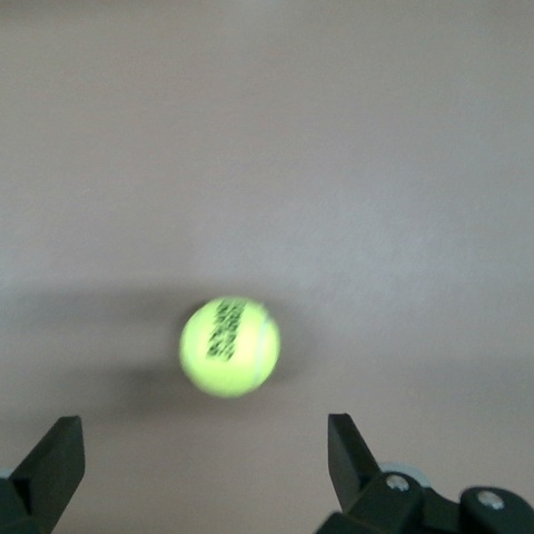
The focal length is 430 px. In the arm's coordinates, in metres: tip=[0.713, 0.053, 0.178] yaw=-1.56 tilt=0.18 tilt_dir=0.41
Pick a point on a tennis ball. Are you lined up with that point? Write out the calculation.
Tennis ball: at (229, 344)
Spot straight below the gripper: (229, 369)
Error right in the image ≈ 0.001 m
Error up in the image ≈ 0.016 m
Image right, in the arm's axes = (cos(yaw), sin(yaw)) = (cos(-1.56), sin(-1.56)) = (0.011, -1.000)
Image up, in the arm's axes = (-sin(yaw), cos(yaw)) = (1.000, 0.011)
Move = error right * image right + error up * image up = 0.001 * (0.011, -1.000) + 0.016 * (1.000, 0.011) = (0.016, -0.001) m
Goal = tip + move = (0.713, 0.053) + (0.016, -0.001) = (0.729, 0.052) m
Length of the move = sqrt(0.016^2 + (-0.001)^2) = 0.016 m
Lined up (within 0.02 m)? 0.016 < 0.02, so yes
